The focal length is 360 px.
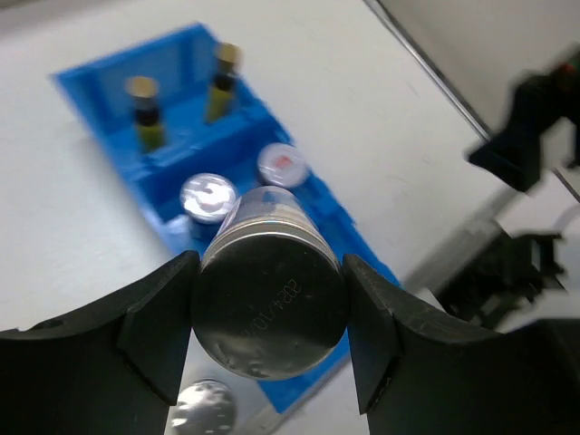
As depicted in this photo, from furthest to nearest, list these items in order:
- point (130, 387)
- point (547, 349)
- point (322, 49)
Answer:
point (322, 49), point (130, 387), point (547, 349)

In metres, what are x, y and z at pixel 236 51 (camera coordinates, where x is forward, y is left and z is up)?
(0.420, 0.055, 0.202)

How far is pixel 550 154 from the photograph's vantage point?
2.282 ft

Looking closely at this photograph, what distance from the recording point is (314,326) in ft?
0.41

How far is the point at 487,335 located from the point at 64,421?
0.254 ft

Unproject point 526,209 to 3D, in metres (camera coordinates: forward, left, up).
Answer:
(0.666, -0.461, 0.021)

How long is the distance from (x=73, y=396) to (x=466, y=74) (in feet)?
2.86

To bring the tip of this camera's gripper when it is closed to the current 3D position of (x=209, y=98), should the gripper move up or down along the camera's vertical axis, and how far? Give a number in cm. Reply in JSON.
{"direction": "up", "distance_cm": 18.2}

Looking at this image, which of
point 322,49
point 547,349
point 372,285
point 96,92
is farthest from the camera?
point 322,49

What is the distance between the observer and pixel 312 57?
2.115 feet

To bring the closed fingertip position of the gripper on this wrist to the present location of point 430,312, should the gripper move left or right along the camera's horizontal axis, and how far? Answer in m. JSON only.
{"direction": "right", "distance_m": 0.041}

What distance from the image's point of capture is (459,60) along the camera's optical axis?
0.74 m

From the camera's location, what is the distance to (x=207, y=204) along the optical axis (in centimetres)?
41.4

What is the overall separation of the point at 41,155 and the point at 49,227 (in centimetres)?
10.3

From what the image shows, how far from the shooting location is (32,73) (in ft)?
1.67

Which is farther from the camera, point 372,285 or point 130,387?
point 372,285

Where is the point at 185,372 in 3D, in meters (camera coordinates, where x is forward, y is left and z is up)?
(0.447, 0.124, -0.192)

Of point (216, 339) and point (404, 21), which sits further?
point (404, 21)

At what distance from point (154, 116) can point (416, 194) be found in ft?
1.44

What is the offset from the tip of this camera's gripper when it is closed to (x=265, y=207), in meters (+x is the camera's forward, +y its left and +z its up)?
(0.005, 0.002, 0.022)

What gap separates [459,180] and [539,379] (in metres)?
0.68

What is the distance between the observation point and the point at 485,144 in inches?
12.49

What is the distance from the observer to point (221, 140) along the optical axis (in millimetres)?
446

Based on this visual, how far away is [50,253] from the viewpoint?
17.65 inches

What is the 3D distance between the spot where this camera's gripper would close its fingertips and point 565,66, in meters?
0.25

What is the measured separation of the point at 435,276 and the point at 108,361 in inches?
22.83

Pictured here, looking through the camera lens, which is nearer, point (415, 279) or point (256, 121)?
point (256, 121)
